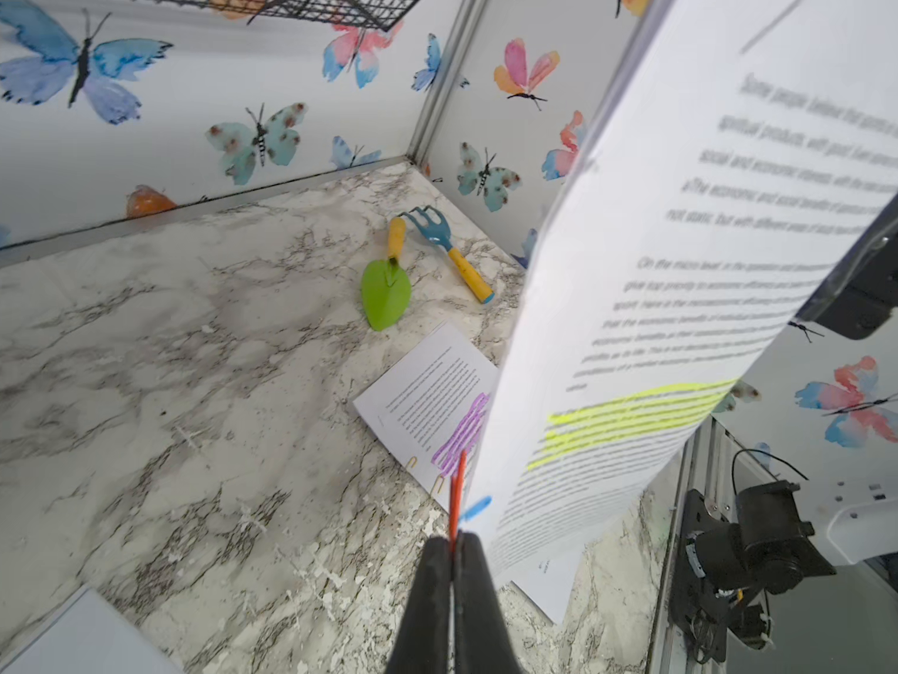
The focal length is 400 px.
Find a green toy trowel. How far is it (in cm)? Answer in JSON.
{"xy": [384, 285], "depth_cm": 53.4}
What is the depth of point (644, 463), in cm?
18.4
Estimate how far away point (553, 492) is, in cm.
15.9
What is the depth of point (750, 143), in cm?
7.9
